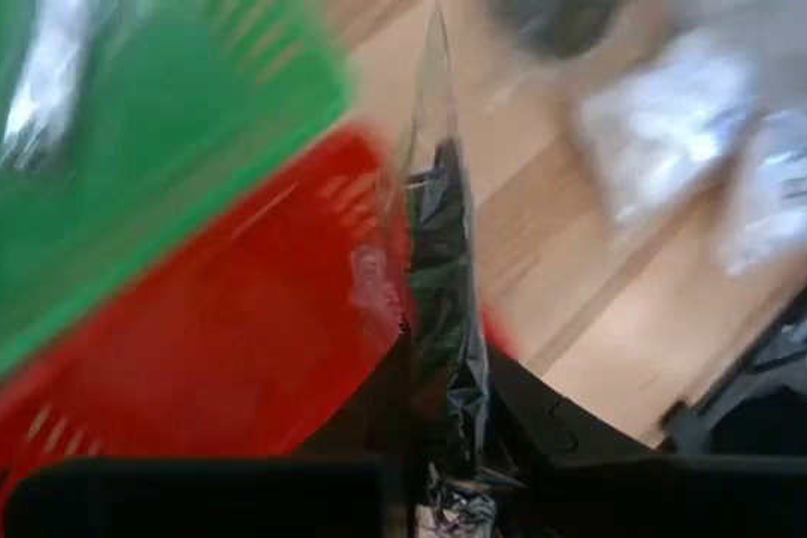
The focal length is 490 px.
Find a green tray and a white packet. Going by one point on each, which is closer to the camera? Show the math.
Green tray: at (214, 84), depth ≈ 17.0 cm
White packet: at (773, 209), depth ≈ 27.4 cm
Depths: 17.0 < 27.4
Closer: green tray
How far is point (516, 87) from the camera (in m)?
0.22
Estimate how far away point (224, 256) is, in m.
0.19
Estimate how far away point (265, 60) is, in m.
0.17
